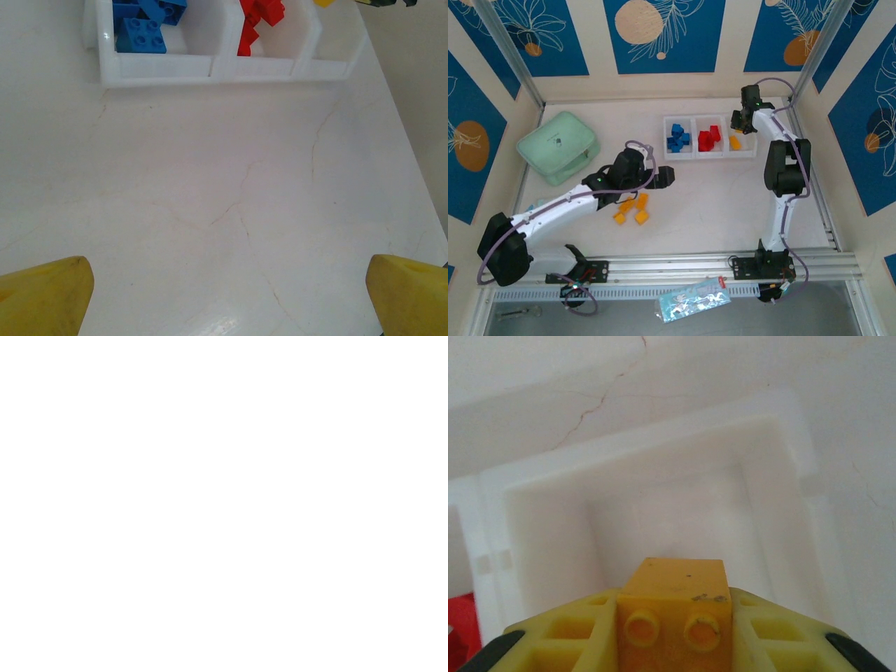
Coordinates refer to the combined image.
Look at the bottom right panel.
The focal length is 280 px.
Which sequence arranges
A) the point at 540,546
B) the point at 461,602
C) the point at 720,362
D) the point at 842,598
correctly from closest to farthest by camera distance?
the point at 842,598
the point at 540,546
the point at 461,602
the point at 720,362

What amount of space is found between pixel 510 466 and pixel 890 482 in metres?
0.198

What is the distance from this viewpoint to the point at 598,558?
0.558 feet

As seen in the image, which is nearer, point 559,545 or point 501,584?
point 501,584

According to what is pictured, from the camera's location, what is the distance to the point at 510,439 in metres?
0.187

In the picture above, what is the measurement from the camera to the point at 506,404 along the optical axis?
0.621 ft

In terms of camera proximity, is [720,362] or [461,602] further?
[720,362]

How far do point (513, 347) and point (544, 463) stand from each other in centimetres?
14.7

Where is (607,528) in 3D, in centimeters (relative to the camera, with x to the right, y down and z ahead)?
(-3.9, 1.5, 17.2)

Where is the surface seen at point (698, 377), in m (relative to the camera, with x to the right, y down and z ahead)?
(0.018, -0.082, 0.176)

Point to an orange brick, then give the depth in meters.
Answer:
(672, 581), 0.087 meters

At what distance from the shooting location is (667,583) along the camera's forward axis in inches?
3.37

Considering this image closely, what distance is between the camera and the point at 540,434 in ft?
0.607

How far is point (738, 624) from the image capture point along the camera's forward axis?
6.8 cm

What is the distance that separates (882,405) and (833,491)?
60 millimetres

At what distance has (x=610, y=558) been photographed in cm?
17.1

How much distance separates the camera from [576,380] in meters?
0.185
